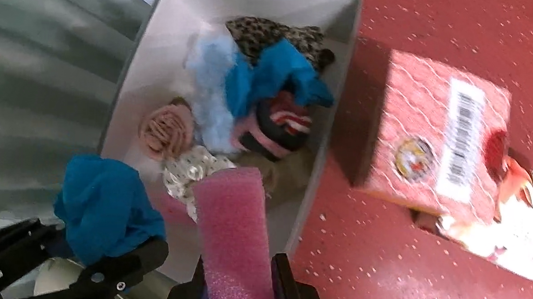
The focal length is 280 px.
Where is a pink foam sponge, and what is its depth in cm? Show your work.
Location: (238, 251)
Edges: (203, 264), (269, 257)
Size in pixels = √((269 − 203)² + (264 − 257)²) = 66 px
True size ≈ 2.3 cm
Distance = focal length × true size / size in pixels = 280 × 2.3 / 66 = 9.8 cm
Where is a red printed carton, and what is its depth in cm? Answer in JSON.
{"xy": [447, 135], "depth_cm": 10.6}
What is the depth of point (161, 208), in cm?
32.2
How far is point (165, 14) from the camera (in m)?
0.247
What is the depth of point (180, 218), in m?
0.303
